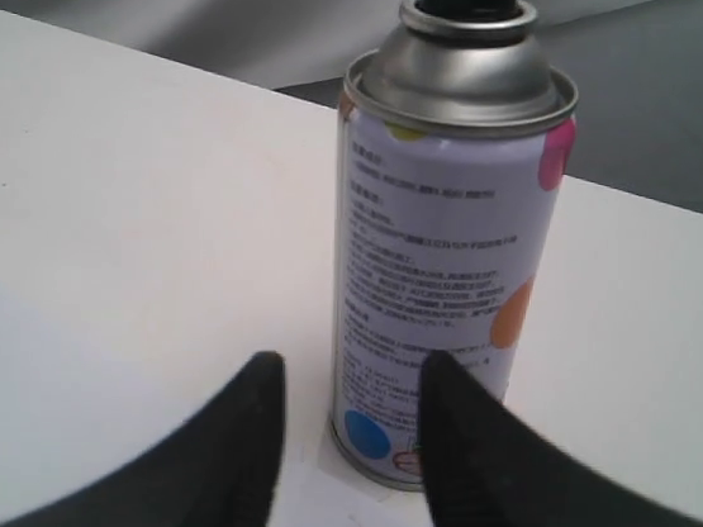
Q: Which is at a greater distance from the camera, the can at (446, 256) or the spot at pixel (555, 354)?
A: the spot at pixel (555, 354)
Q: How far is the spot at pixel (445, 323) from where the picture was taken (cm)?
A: 16.5 cm
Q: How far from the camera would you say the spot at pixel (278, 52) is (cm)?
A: 75.4 cm
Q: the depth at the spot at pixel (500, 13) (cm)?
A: 14.0 cm
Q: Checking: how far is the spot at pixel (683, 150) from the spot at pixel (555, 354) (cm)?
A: 44.4 cm
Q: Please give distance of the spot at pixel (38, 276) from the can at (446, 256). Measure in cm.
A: 21.7 cm
